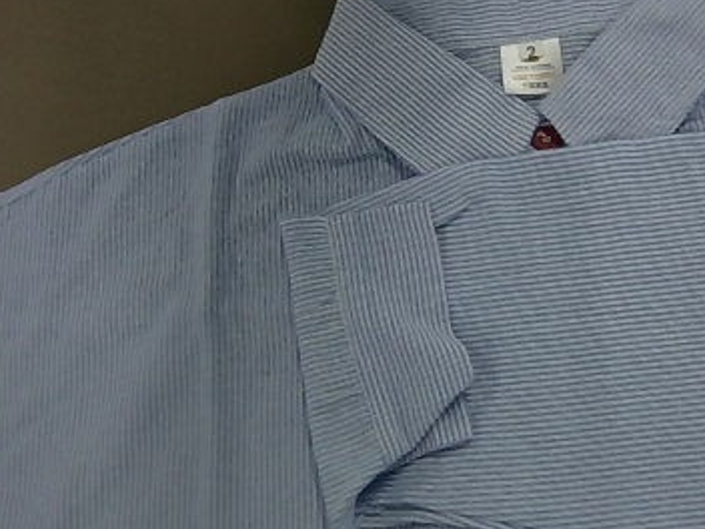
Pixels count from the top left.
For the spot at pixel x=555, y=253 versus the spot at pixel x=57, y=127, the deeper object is the spot at pixel x=57, y=127.
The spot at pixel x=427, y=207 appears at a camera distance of 38.4cm.
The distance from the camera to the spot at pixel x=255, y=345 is 40.0cm.
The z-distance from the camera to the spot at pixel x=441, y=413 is 36.9cm.
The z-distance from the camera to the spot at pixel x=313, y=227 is 39.5cm.
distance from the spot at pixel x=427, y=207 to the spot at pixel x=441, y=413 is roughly 8.4cm
